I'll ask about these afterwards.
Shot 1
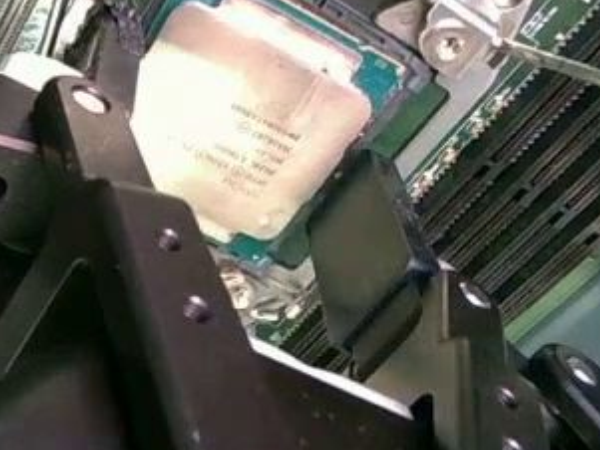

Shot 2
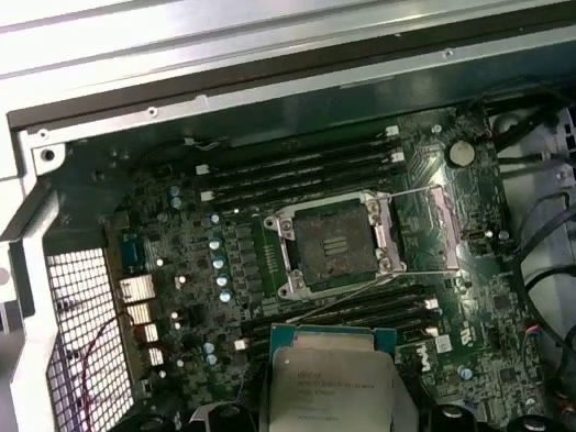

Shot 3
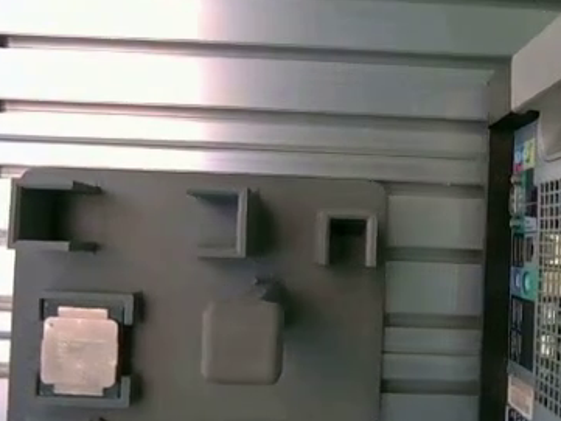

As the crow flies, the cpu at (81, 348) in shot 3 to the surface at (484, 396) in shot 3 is 23 cm.
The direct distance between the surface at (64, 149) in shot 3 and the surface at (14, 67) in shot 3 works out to 6 cm.
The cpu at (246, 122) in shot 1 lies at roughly 15 cm from the camera.
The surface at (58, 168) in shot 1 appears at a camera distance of 10 cm.
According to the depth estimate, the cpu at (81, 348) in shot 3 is 35 cm from the camera.
